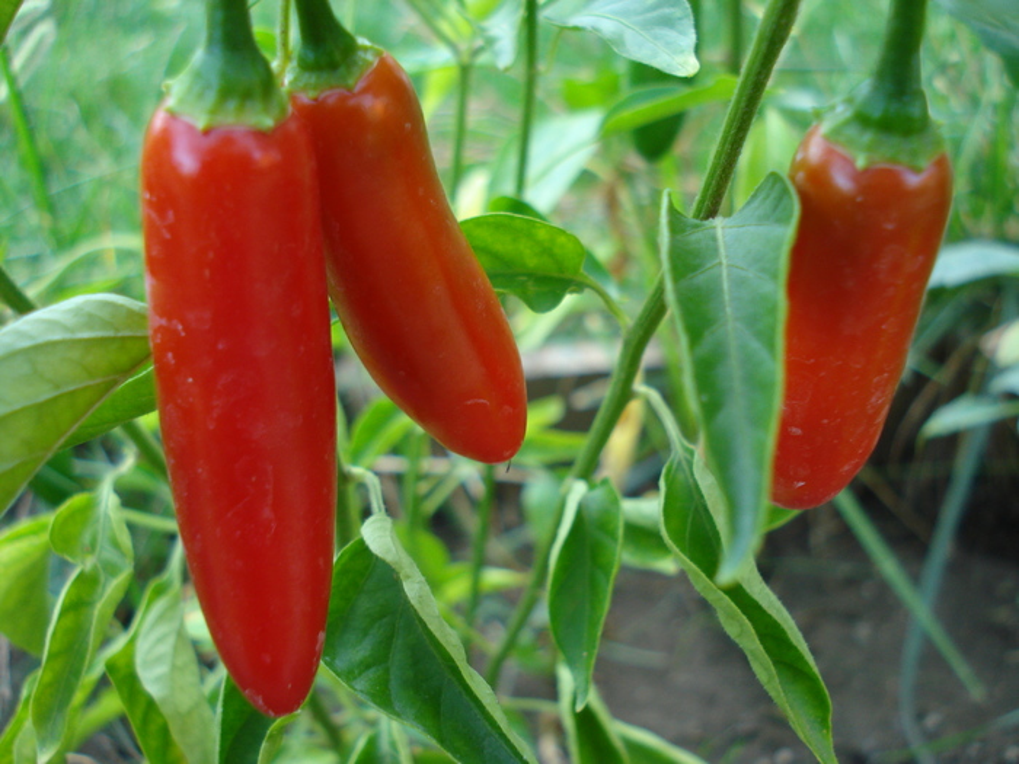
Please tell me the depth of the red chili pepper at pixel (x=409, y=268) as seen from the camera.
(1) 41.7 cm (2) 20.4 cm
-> (2)
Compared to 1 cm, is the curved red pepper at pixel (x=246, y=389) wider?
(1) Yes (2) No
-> (1)
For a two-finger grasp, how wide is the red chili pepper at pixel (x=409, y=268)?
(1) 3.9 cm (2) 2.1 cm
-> (2)
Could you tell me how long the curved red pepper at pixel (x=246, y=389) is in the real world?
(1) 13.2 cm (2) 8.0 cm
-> (2)
